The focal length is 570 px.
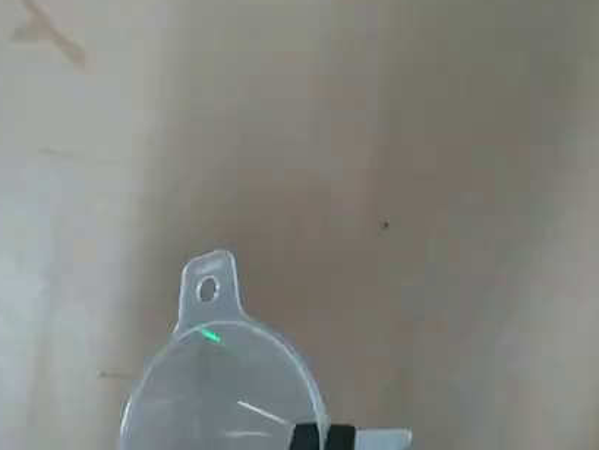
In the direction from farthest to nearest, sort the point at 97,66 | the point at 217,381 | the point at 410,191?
1. the point at 410,191
2. the point at 97,66
3. the point at 217,381

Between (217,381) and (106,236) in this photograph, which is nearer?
(217,381)

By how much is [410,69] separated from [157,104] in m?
0.148

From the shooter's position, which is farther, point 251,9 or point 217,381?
point 251,9

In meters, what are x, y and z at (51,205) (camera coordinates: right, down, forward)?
(-0.133, -0.010, 0.324)

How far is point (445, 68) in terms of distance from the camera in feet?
1.136

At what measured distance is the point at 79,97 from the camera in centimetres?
32.2

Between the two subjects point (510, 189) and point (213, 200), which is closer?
point (213, 200)

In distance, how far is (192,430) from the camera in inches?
9.20

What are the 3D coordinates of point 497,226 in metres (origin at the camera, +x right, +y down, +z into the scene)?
(0.128, 0.001, 0.358)

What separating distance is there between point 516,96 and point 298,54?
13.9cm

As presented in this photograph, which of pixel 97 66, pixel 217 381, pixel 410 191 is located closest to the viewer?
pixel 217 381

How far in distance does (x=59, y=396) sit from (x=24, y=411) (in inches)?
0.79

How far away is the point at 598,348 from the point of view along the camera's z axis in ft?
1.227

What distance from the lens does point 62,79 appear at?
0.321 meters

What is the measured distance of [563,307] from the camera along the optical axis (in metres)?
0.368

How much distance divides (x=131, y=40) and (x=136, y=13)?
1.4 cm

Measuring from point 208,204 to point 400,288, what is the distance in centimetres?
12.7

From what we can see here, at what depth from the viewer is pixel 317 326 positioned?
347mm

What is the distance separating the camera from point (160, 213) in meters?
0.331

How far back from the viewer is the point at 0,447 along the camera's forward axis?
12.90 inches

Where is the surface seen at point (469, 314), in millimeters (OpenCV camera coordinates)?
(111, 58, 360)

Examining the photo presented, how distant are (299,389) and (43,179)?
0.189 meters
